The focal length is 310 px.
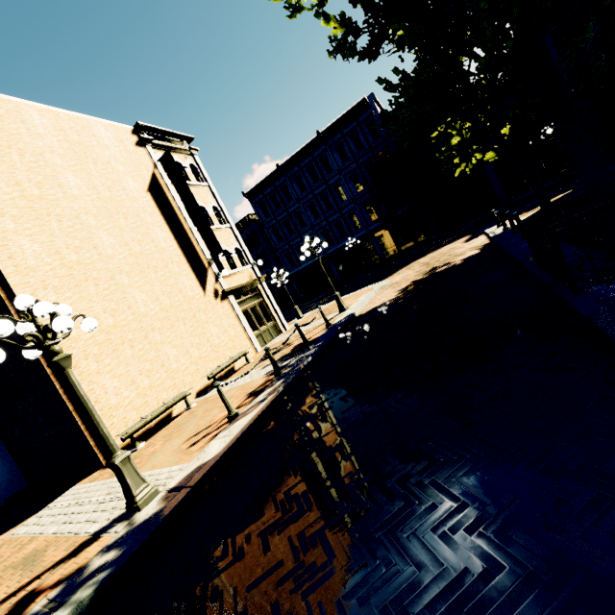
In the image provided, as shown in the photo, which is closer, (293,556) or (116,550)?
(293,556)

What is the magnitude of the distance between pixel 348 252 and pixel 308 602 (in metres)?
31.4

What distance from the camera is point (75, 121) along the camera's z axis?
11727 mm

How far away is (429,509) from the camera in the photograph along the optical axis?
2426 mm

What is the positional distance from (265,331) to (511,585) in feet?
49.7

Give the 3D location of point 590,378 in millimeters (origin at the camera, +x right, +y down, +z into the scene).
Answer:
(2660, 664, 2891)

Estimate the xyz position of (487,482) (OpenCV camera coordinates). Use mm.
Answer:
(1404, 1367, 2396)

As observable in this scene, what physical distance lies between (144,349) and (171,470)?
6.00 metres

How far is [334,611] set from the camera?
6.75 feet

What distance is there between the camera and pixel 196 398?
11375 mm

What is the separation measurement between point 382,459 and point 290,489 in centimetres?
115

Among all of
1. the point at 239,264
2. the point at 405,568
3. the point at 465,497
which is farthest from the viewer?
the point at 239,264

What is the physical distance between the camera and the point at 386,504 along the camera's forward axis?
2.67 metres

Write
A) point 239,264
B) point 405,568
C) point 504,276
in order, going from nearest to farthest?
point 405,568 < point 504,276 < point 239,264

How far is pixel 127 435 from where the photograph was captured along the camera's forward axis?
847 centimetres

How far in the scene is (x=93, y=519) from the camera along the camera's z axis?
526 centimetres

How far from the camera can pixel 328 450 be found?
3955 millimetres

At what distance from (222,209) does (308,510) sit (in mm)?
16416

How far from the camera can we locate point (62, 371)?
15.2ft

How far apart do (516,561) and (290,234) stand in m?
32.7

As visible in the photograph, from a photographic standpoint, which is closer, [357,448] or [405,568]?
[405,568]

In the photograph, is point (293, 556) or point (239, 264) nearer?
point (293, 556)

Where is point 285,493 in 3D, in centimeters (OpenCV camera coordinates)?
(-25, 214, 354)
